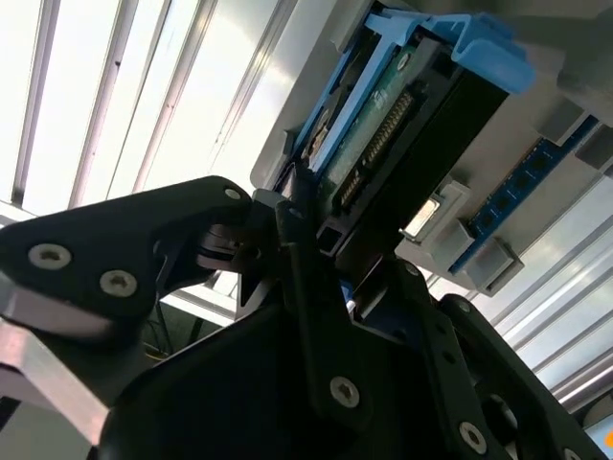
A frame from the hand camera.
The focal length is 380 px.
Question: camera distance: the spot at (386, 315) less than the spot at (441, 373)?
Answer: No.

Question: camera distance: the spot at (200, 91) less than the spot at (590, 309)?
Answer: Yes.

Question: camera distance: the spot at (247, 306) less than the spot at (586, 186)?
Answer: Yes.

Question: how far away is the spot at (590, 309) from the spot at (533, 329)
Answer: That's roughly 4.9 cm.

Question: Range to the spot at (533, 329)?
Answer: The camera is 34.4 cm from the spot at (533, 329).

